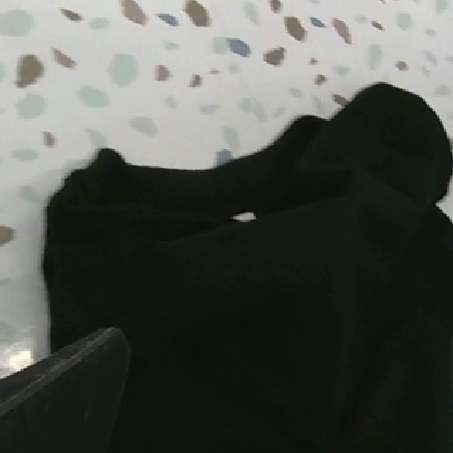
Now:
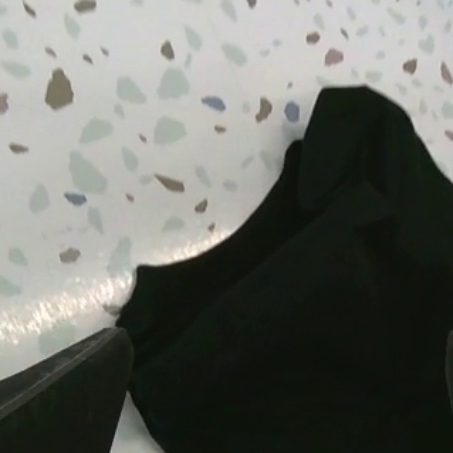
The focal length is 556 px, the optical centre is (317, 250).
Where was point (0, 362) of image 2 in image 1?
out of view
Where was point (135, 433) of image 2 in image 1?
out of view
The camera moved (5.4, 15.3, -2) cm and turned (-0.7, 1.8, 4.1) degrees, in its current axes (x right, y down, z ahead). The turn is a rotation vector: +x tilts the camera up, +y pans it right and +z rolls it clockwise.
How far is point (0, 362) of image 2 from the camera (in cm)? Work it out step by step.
Same point in image 1: out of view, so can't triangulate
Depth by eye: about 26.1 cm
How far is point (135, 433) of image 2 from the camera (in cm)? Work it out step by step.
Same point in image 1: out of view, so can't triangulate
Depth by eye: about 28.3 cm
